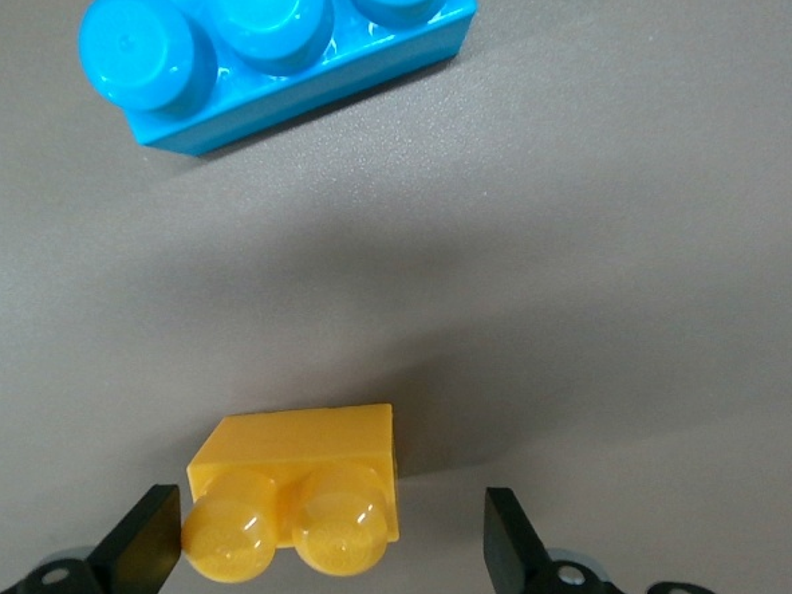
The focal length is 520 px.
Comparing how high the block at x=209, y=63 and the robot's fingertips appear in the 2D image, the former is higher.
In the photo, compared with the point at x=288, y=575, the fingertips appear higher.
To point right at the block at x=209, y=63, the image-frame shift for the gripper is up.
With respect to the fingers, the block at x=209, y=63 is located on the left.
